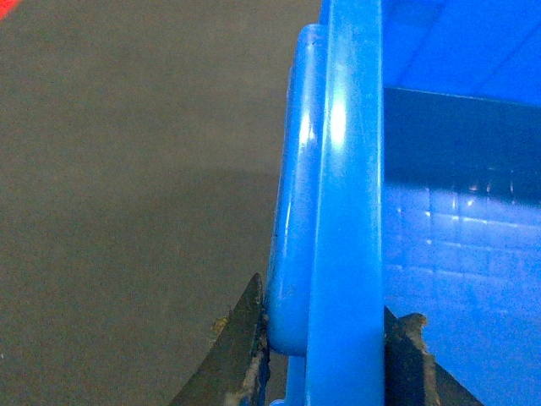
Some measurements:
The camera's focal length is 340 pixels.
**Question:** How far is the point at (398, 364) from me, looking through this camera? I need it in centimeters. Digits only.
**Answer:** 6.5

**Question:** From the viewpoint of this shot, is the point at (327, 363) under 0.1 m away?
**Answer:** yes

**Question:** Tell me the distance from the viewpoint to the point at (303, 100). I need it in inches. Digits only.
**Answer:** 3.5

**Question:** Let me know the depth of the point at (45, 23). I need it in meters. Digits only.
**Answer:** 0.537

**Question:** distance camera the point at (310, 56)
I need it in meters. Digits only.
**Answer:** 0.092

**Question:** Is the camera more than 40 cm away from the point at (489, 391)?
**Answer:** no

